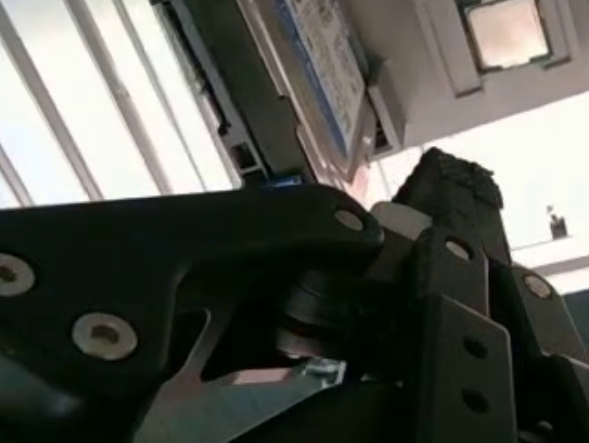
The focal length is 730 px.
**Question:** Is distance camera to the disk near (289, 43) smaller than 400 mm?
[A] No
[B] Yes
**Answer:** [B]

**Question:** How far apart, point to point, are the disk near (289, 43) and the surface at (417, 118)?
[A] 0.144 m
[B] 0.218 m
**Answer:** [A]

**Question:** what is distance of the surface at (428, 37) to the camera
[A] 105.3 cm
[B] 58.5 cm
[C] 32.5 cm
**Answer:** [C]

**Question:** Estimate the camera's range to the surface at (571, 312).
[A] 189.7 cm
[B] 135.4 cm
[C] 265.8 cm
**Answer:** [B]

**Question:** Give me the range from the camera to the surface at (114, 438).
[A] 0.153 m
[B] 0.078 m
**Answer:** [B]

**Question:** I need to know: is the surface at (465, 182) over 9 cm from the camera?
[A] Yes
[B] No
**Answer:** [A]

